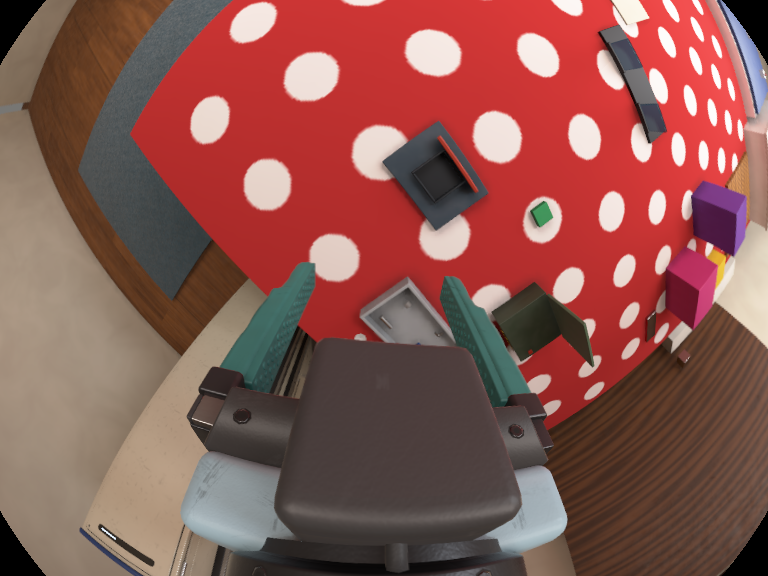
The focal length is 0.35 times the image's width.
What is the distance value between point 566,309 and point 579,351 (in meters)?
0.15

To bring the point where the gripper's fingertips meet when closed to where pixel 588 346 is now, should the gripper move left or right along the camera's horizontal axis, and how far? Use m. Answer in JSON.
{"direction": "right", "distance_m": 0.442}

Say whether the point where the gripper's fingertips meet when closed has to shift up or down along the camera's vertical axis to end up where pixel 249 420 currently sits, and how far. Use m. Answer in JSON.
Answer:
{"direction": "down", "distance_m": 0.035}

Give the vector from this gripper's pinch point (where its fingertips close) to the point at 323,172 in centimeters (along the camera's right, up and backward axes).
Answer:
(-11.8, 22.6, -32.3)

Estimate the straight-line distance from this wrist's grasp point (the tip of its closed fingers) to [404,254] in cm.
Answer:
41.5

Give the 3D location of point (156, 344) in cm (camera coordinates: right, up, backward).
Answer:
(-186.2, -46.3, -160.0)

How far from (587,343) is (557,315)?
119 mm

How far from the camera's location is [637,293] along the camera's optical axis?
632 mm

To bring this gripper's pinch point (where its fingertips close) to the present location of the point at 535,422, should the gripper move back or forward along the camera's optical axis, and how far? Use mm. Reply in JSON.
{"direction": "back", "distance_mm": 99}

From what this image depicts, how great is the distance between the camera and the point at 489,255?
1.891ft

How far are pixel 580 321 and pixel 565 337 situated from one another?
18.4 centimetres

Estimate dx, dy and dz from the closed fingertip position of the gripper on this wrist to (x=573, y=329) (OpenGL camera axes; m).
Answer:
(0.427, -0.097, -0.321)

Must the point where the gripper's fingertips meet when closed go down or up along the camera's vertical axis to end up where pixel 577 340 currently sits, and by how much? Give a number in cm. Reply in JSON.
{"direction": "down", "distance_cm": 12.6}

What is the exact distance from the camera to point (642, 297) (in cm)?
64.0

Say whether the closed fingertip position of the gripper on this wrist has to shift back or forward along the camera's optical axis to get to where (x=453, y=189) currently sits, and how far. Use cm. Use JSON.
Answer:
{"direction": "forward", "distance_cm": 31.7}

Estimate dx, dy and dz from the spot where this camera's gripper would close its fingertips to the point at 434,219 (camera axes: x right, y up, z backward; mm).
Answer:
(106, 135, -359)

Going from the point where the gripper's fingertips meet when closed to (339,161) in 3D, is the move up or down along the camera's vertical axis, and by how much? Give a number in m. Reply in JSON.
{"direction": "up", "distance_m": 0.245}

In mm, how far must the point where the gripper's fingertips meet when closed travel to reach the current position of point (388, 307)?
461

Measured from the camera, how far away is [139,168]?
3.475 ft

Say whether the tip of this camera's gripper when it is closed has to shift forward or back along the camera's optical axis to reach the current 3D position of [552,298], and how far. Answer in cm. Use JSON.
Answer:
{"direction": "forward", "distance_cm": 35.8}
